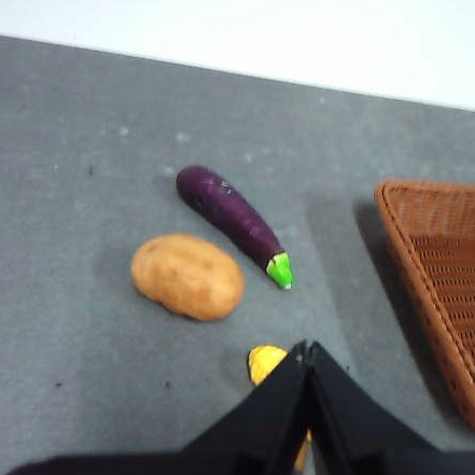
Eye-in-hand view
1. Suppose the photo is turned upside down. Does the eggplant end up nearer the bottom than the potato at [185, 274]?
yes
2. Would a rightward sideways sweep of the gripper, in the camera's view, be the direction that could clip the potato?
no
3. If this image were a map with north pointing up, which of the potato or the eggplant would lie further north?
the eggplant
